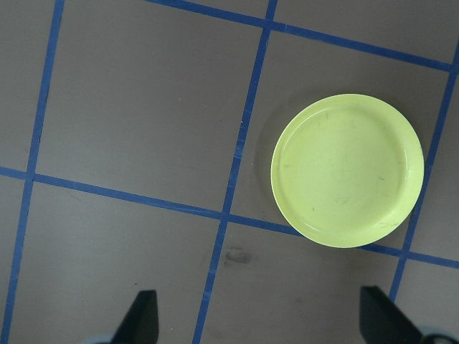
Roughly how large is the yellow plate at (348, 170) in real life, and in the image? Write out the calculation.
Real span ≈ 18.6 cm
Edges: (347, 94), (347, 248)
Apparent span = 248 - 94 = 154 px
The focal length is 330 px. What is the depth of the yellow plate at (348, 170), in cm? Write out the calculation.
Depth = focal length * real span / apparent span = 330 * 18.6 / 154 = 39.9 cm
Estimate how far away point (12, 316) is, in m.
0.423
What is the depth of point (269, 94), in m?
0.399
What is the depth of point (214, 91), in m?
0.397
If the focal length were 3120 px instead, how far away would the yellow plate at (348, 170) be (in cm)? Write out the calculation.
Depth = focal length * real span / apparent span = 3120 * 18.6 / 154 = 376.8 cm
